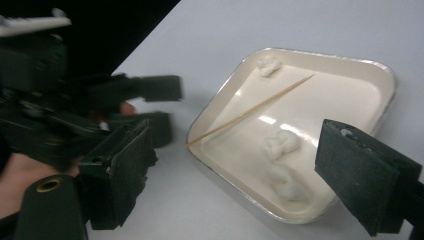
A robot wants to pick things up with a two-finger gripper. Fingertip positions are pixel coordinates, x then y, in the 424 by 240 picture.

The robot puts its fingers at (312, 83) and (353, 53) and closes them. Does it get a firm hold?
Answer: Yes

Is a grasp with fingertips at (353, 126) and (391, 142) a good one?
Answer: Yes

